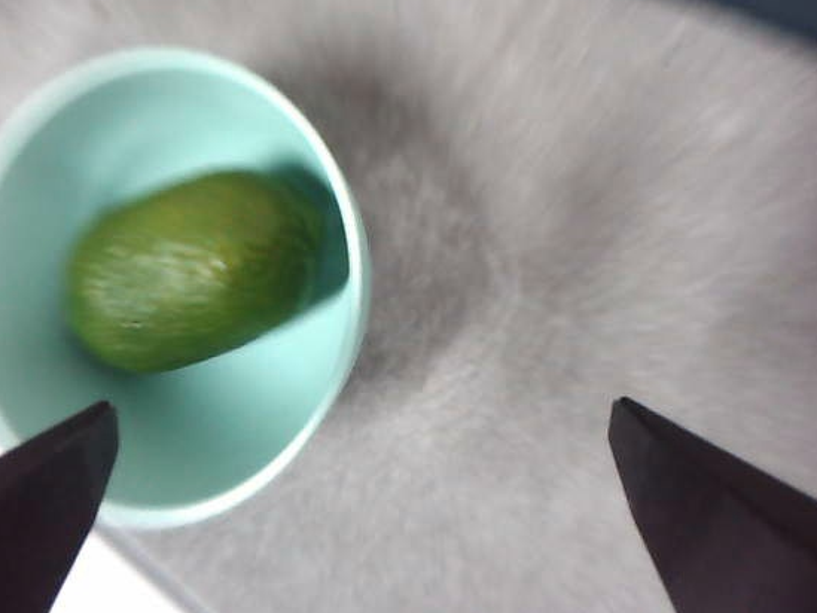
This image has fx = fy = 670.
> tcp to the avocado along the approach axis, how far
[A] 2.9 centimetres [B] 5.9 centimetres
[B] 5.9 centimetres
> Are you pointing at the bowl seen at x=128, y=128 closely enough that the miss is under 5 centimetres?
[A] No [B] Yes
[A] No
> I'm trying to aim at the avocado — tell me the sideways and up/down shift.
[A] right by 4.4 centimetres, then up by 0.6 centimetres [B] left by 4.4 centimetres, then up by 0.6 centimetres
[B] left by 4.4 centimetres, then up by 0.6 centimetres
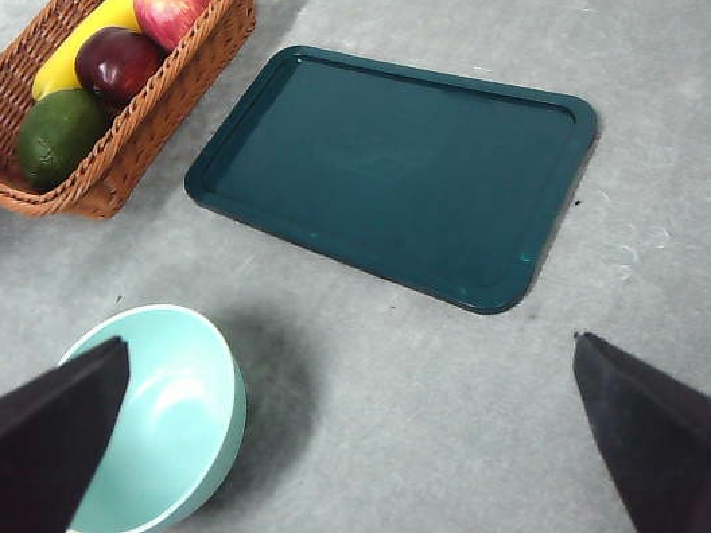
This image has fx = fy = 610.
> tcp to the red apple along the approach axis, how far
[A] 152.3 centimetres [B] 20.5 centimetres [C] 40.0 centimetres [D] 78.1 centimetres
[C] 40.0 centimetres
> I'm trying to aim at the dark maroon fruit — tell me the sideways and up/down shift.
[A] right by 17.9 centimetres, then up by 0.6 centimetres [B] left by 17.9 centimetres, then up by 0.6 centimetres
[B] left by 17.9 centimetres, then up by 0.6 centimetres
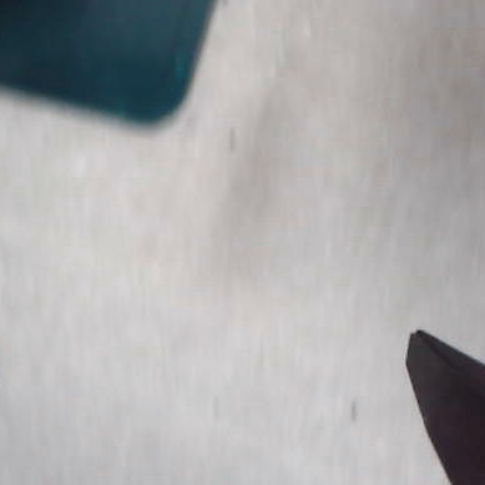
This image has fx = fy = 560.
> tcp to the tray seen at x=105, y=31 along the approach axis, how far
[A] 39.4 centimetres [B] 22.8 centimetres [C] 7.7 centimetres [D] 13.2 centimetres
[B] 22.8 centimetres
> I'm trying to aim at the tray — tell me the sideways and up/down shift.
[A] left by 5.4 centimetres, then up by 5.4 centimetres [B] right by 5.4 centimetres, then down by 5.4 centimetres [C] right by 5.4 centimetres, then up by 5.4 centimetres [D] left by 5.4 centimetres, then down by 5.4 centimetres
[A] left by 5.4 centimetres, then up by 5.4 centimetres
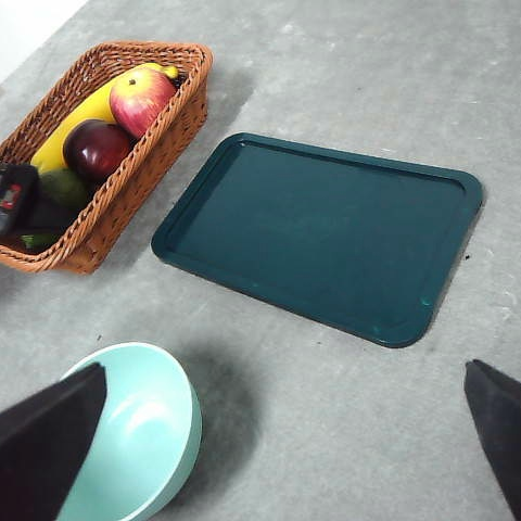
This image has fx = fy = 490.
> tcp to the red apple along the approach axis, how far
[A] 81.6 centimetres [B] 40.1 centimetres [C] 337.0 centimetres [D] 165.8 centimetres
[B] 40.1 centimetres
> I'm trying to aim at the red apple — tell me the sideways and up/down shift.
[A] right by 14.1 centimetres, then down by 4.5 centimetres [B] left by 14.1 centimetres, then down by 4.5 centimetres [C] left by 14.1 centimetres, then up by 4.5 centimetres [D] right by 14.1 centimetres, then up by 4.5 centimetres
[C] left by 14.1 centimetres, then up by 4.5 centimetres
